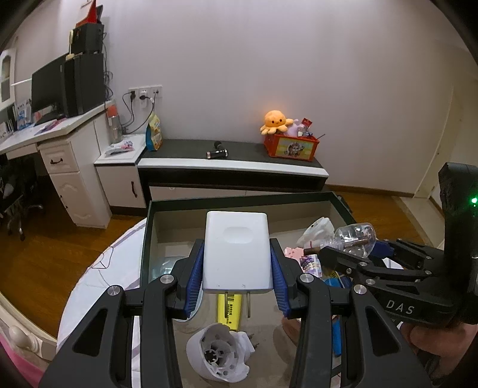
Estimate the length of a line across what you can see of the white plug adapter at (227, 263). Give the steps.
Real span ~ 3.6 cm
Edge pixels: (203, 263), (271, 265)
Span in the image = sqrt((271 - 203)**2 + (265 - 263)**2) = 68 px
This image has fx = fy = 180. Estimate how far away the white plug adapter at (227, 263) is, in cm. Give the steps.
Distance = focal length * real span / span in the image = 180 * 3.6 / 68 = 9.5 cm
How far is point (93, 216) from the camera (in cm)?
92.9
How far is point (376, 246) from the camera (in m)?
0.148
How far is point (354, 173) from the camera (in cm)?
156.6
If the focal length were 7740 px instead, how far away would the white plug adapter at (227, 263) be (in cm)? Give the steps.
Distance = focal length * real span / span in the image = 7740 * 3.6 / 68 = 409.8 cm
